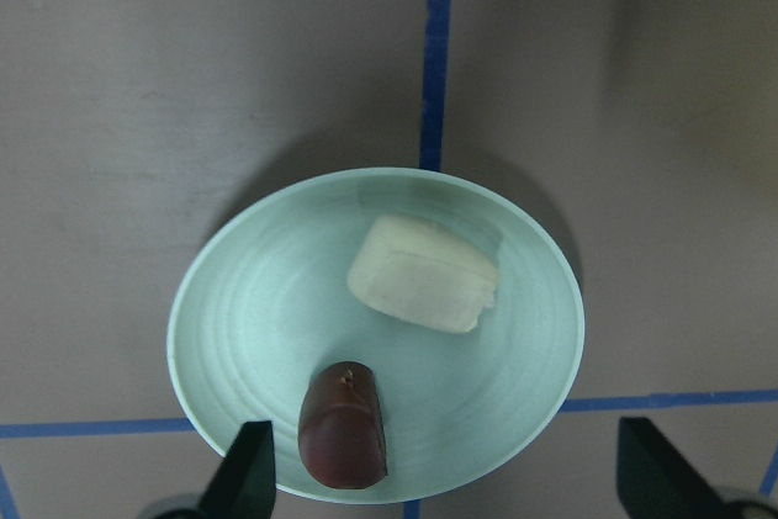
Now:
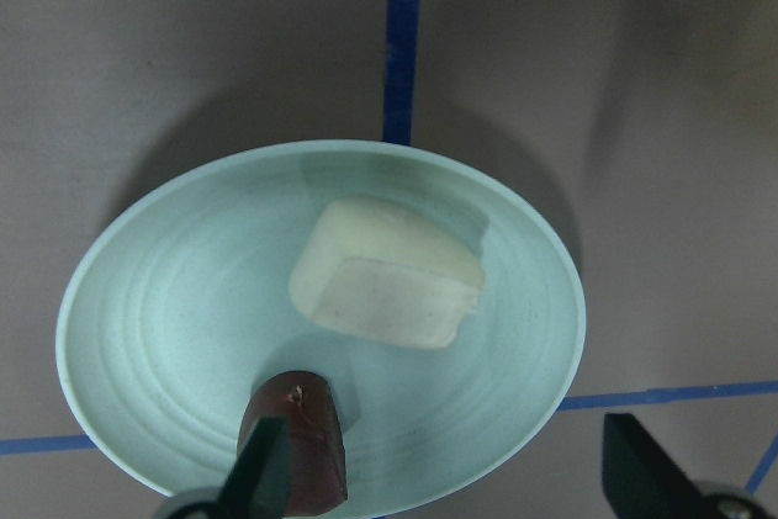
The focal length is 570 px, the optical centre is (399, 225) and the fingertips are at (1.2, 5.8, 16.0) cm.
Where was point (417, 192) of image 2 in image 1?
[446, 213]
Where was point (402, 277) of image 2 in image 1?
[433, 269]
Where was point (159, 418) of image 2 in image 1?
[235, 401]
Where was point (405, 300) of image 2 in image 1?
[436, 288]
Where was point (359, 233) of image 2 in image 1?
[401, 237]
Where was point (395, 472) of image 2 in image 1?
[428, 460]
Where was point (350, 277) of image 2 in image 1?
[395, 268]
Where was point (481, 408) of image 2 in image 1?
[502, 402]
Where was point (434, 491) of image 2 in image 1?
[462, 477]
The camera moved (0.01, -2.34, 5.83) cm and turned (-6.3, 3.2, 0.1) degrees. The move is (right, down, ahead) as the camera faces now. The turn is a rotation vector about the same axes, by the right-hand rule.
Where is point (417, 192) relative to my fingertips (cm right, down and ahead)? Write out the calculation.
Match in image 1: (446, 213)
Lens distortion: small
Corrected for the turn = (446, 213) rotated by (6.3, -3.2, -0.1) degrees = (414, 150)
Parallax in y = 150 - 192 = -42 px
Pixels from centre = 150 - 225 = -75 px
Depth = (focal length * move down - pixels from centre * move ahead) / parallax = (570 * (-2.34) - (-75) * 5.83) / (-42) = (-1333.8 - (-437.25)) / (-42) = -896.55 / (-42) = 21.3 cm
Right of the camera = (x - centre x) * depth / focal length = (417 - 399) * 21.3 / 570 = 0.7 cm
Down from the camera = (y - centre y) * depth / focal length = (192 - 225) * 21.3 / 570 = -1.2 cm
From the fingertips = (right, down, depth) - fingertips = (0.7, -1.2, 21.3) - (1.2, 5.8, 16.0) = (-0.5, -7.0, 5.3) cm
If I closed now, would that point be between the fingertips? no
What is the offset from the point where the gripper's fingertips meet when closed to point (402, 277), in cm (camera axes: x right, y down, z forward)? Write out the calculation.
Match in image 1: (433, 269)
Lens distortion: small
Corrected for the turn = (433, 269) rotated by (6.3, -3.2, -0.1) degrees = (401, 206)
Parallax in y = 206 - 277 = -71 px
Pixels from centre = 206 - 225 = -19 px
Depth = (focal length * move down - pixels from centre * move ahead) / parallax = (570 * (-2.34) - (-19) * 5.83) / (-71) = (-1333.8 - (-110.77)) / (-71) = -1223.03 / (-71) = 17.2 cm
Right of the camera = (x - centre x) * depth / focal length = (402 - 399) * 17.2 / 570 = 0.1 cm
Down from the camera = (y - centre y) * depth / focal length = (277 - 225) * 17.2 / 570 = 1.6 cm
From the fingertips = (right, down, depth) - fingertips = (0.1, 1.6, 17.2) - (1.2, 5.8, 16.0) = (-1.1, -4.2, 1.2) cm
If I closed now, would that point be between the fingertips? no
